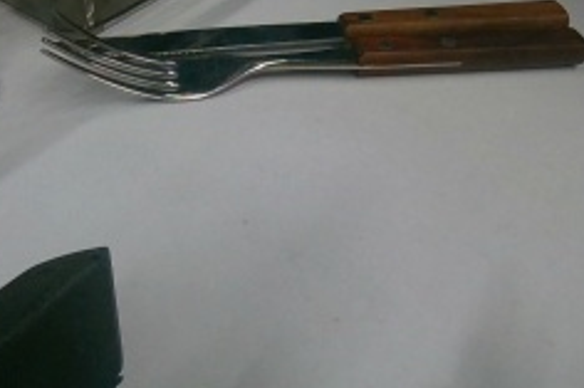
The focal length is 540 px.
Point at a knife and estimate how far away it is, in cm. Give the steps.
Location: (426, 23)
Endpoints: (125, 50), (564, 11)
Size in the image = sqrt((564 - 125)^2 + (50 - 11)^2) = 441 px
Physical size ≈ 17.7 cm
Distance from the camera = focal length * physical size / size in the image = 540 * 17.7 / 441 = 21.7 cm
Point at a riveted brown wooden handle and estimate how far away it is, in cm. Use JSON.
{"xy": [543, 13], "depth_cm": 22.2}
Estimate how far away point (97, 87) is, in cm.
18.7
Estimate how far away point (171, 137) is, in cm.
17.6
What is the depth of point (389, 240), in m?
0.160
